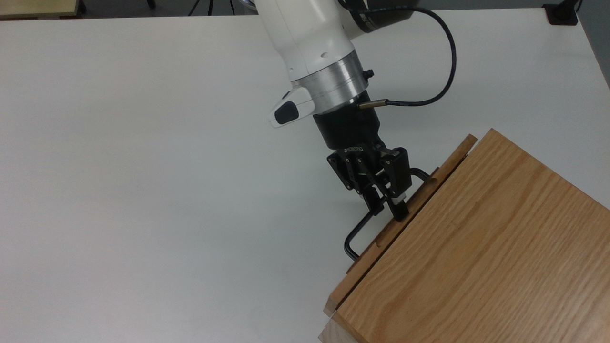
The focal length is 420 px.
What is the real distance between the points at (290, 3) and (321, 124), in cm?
14.6
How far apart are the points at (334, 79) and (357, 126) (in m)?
0.06
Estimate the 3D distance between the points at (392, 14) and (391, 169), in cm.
19.0
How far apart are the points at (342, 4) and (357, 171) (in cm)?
21.4
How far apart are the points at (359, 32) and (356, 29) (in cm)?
1.0
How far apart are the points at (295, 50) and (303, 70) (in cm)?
2.4
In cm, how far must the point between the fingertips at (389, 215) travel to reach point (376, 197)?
3.2
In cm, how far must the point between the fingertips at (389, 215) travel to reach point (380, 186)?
6.3
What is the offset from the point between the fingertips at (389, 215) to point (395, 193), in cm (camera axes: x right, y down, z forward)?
-0.5, -3.4, -6.3
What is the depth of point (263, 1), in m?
0.47
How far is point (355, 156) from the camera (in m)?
0.56
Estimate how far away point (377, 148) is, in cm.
52.6
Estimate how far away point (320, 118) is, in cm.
53.1
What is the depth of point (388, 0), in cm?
50.1
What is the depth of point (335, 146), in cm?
53.1
